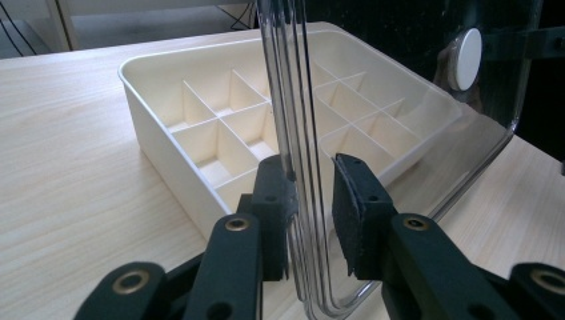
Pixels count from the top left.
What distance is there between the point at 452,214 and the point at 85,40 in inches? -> 68.1 inches
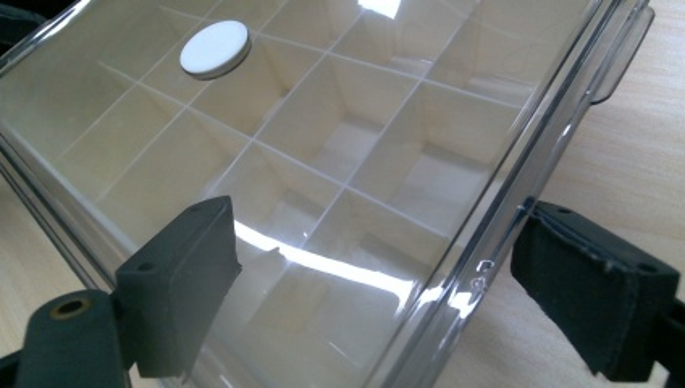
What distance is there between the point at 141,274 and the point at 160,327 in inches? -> 0.4 inches
